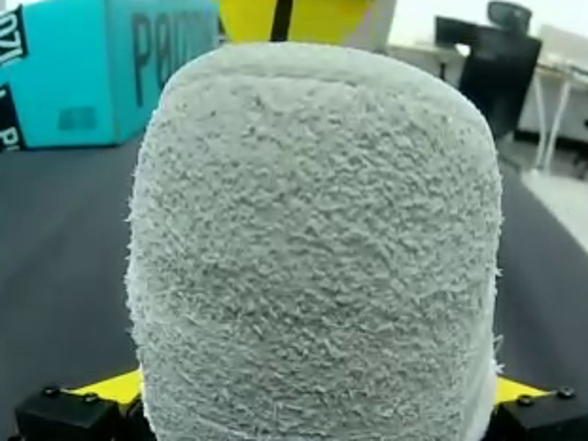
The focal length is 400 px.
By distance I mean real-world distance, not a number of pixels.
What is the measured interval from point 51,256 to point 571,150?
3.754 meters

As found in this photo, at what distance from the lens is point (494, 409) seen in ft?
0.250

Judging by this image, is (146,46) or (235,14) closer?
(235,14)

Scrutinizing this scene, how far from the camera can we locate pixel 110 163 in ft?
1.078

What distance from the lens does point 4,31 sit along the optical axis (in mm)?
299

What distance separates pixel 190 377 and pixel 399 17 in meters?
3.167

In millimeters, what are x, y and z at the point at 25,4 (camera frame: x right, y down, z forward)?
(-270, -214, 288)

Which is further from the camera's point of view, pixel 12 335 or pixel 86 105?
pixel 86 105

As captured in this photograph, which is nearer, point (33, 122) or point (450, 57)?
point (33, 122)

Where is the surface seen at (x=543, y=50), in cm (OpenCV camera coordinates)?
(206.7, -144.2, 264.8)

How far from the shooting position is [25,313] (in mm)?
159

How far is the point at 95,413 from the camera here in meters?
0.069

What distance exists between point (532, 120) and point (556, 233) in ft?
10.932

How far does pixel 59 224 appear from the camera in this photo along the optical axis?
233mm

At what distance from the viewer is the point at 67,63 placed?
0.320 metres

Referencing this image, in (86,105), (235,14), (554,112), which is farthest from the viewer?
(554,112)

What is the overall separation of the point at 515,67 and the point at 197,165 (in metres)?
2.345

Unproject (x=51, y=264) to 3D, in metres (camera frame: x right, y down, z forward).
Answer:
(-0.137, 0.024, 0.196)

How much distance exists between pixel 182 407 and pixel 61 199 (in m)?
0.261

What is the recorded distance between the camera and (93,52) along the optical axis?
31.6 centimetres

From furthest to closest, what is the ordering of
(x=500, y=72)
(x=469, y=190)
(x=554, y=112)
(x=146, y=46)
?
(x=554, y=112), (x=500, y=72), (x=146, y=46), (x=469, y=190)

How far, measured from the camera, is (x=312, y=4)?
0.085 m

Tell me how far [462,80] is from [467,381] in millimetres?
2328
